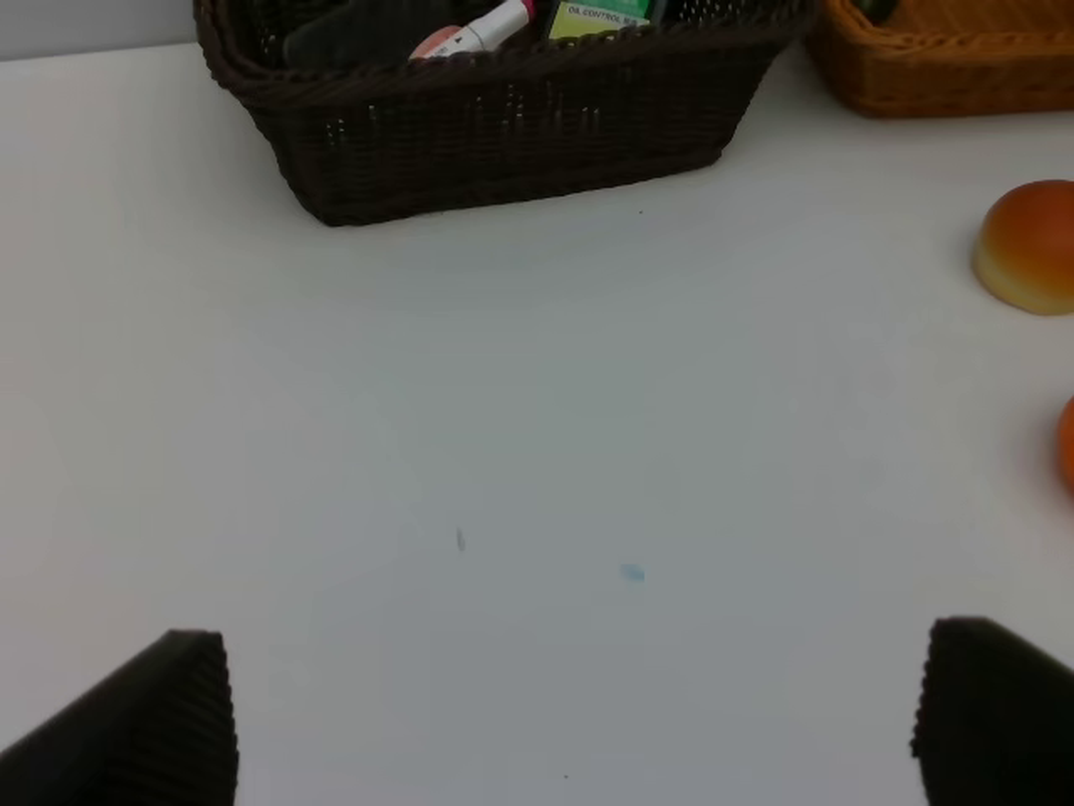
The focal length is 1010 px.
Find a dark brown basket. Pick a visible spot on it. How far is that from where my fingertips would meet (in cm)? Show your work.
Where the fingertips would meet: at (574, 657), depth ≈ 12.4 cm
Dark brown basket: at (549, 118), depth ≈ 50.4 cm
Ahead = object depth − fingertip depth = 50.4 − 12.4 = 38.0 cm
Right of the fingertips ≈ -0.2 cm
Down from the fingertips ≈ -17.4 cm
Distance = √(ahead² + right² + down²) = √(38.0² + (-0.2)² + (-17.4)²) = 41.8 cm
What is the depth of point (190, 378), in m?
0.467
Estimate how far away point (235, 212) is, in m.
0.533
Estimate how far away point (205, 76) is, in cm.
59.8
